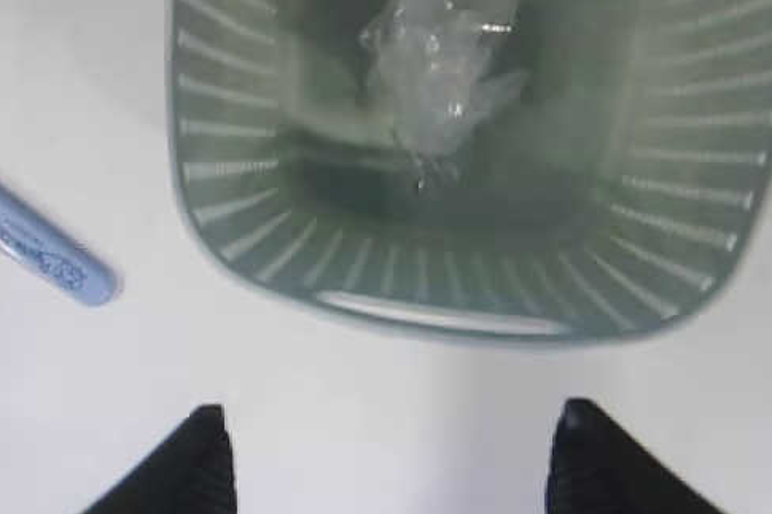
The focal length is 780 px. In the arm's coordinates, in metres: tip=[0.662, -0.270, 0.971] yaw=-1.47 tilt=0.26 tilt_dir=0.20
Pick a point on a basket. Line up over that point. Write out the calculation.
Basket: pixel (362, 298)
Spot straight below the gripper: (391, 281)
Error right in the image: about -0.008 m
Error up in the image: about -0.002 m
Image right, in the arm's axes = (cos(yaw), sin(yaw)) = (cos(-1.47), sin(-1.47)) = (0.101, -0.995)
Image up, in the arm's axes = (-sin(yaw), cos(yaw)) = (0.995, 0.101)
Move = error right * image right + error up * image up = -0.008 * (0.101, -0.995) + (-0.002) * (0.995, 0.101) = (-0.003, 0.008) m
Goal = tip + move = (0.662, -0.270) + (-0.003, 0.008) = (0.659, -0.262) m
Distance to move = sqrt((-0.003)^2 + 0.008^2) = 0.009 m
Already lined up (within 0.02 m)? 0.009 < 0.02, so yes
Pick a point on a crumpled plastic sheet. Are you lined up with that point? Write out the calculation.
Crumpled plastic sheet: pixel (432, 59)
Spot straight below the gripper: (391, 281)
Error right in the image: about 0.014 m
Error up in the image: about 0.069 m
Image right, in the arm's axes = (cos(yaw), sin(yaw)) = (cos(-1.47), sin(-1.47)) = (0.101, -0.995)
Image up, in the arm's axes = (-sin(yaw), cos(yaw)) = (0.995, 0.101)
Move = error right * image right + error up * image up = 0.014 * (0.101, -0.995) + 0.069 * (0.995, 0.101) = (0.070, -0.007) m
Goal = tip + move = (0.662, -0.270) + (0.070, -0.007) = (0.732, -0.277) m
Distance to move = sqrt(0.070^2 + (-0.007)^2) = 0.070 m
Lined up (within 0.02 m)? 0.070 >= 0.02, so no
